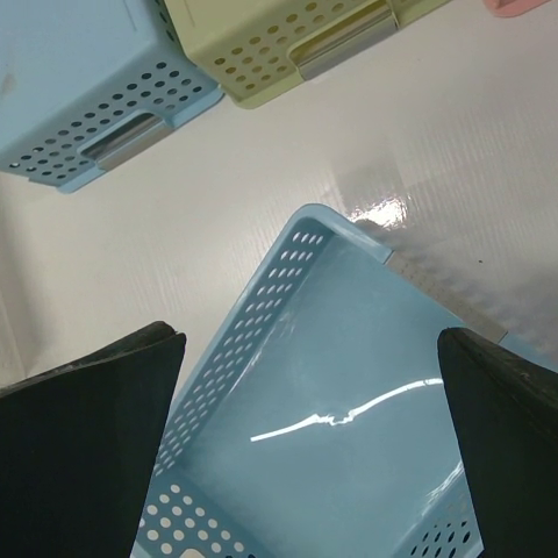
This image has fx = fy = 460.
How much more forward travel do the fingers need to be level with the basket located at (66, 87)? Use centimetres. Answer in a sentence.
Along the gripper's pointing direction, the basket located at (66, 87) lies ahead of the fingertips by 23.8 cm.
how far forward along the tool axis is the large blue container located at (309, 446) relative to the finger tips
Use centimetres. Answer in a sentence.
Along the tool axis, the large blue container located at (309, 446) sits beyond the tool tip by 5.5 cm.
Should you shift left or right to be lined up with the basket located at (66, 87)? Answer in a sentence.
The side of the gripper that the basket located at (66, 87) is on is the left.
